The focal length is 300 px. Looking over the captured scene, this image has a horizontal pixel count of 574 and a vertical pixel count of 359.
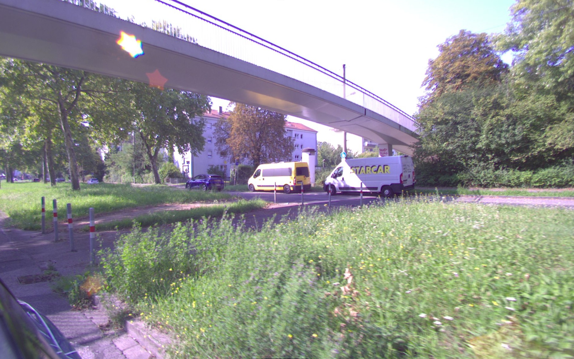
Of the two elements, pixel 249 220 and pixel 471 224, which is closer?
pixel 471 224

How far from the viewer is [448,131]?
2273cm

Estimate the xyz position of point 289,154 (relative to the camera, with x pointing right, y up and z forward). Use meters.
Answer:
(0.87, 2.93, 38.15)

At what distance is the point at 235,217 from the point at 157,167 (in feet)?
169

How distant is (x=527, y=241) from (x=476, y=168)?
1989 centimetres

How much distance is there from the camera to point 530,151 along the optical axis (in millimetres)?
19584

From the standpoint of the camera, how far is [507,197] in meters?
16.0

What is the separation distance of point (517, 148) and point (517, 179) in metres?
2.08

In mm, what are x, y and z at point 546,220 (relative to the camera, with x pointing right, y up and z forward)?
(5629, -864, 6348)

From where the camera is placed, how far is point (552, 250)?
3909mm

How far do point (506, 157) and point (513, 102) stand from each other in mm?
4560

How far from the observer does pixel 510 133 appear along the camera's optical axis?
19332mm

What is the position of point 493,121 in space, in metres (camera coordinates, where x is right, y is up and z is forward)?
(13.97, 3.68, 19.77)

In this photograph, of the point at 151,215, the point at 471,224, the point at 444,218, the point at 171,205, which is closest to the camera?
the point at 471,224

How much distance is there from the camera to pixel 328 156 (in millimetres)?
76135

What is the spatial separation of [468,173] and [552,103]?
23.7ft

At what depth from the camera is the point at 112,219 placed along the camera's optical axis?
38.0 feet

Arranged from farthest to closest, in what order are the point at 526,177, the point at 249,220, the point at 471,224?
1. the point at 526,177
2. the point at 249,220
3. the point at 471,224

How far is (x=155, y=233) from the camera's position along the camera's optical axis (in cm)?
862

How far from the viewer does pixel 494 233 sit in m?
4.90

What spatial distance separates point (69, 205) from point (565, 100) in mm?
30820

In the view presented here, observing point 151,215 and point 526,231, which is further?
point 151,215

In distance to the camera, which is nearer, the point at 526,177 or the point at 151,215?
the point at 151,215
